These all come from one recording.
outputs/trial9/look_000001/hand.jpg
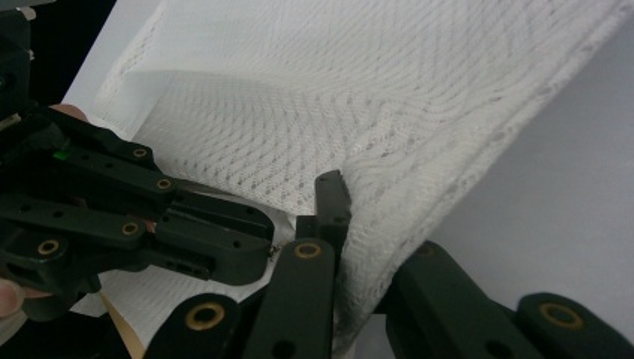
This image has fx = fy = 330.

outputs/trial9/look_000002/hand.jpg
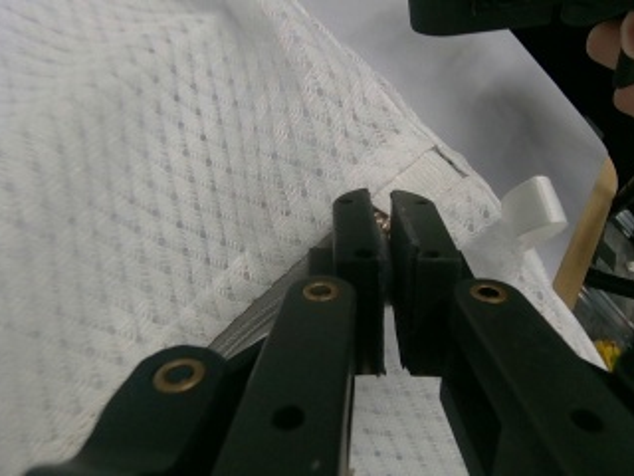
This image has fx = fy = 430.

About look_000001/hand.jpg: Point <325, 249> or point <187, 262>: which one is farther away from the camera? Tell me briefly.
point <187, 262>
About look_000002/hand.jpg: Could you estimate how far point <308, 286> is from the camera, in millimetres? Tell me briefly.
Looks like 79 millimeters.
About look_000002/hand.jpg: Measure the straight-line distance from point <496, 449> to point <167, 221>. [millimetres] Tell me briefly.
My estimate is 106 millimeters.
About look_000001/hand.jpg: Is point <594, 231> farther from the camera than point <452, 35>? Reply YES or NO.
NO
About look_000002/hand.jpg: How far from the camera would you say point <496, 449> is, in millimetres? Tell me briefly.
Somewhere near 62 millimeters.
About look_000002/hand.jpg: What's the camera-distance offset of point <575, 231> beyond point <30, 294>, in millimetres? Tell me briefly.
Around 123 millimeters deeper.
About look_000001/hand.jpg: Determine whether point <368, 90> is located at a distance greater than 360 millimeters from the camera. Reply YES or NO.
NO
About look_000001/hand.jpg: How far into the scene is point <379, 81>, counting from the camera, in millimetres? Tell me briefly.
The depth is 144 millimeters.
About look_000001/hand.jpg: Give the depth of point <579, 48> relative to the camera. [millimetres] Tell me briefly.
I'd estimate 85 millimeters.
